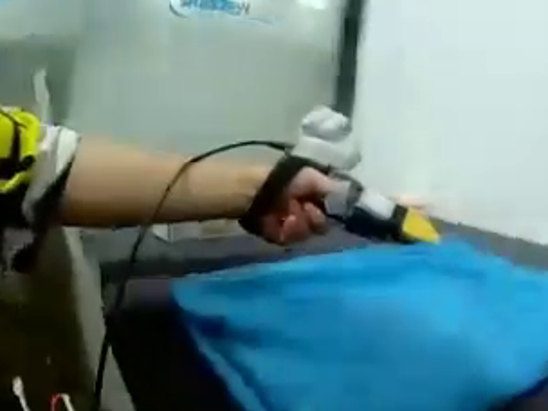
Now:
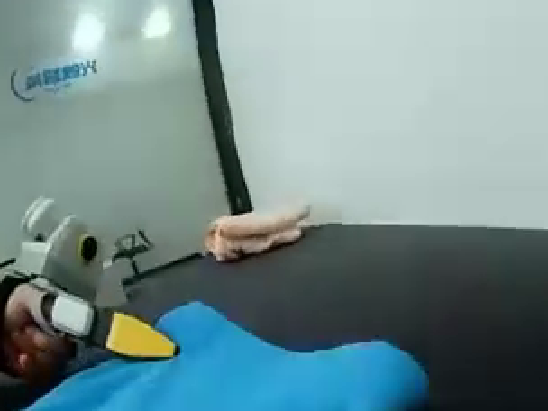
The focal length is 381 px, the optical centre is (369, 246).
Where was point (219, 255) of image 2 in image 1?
hidden
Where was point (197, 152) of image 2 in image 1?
hidden
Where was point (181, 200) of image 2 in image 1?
hidden
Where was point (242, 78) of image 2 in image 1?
[382, 70]
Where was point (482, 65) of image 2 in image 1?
out of view
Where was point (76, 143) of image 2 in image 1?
[213, 72]
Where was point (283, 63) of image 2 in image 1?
[434, 73]
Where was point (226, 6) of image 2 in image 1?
[381, 1]
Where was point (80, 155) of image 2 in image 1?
[213, 85]
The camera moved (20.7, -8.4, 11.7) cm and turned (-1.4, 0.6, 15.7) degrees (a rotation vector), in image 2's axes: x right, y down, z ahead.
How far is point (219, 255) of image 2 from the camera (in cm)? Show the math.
In image 1: hidden, so can't triangulate
Depth ≈ 62.8 cm
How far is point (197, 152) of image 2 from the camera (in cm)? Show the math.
In image 1: hidden, so can't triangulate
Depth ≈ 94.9 cm
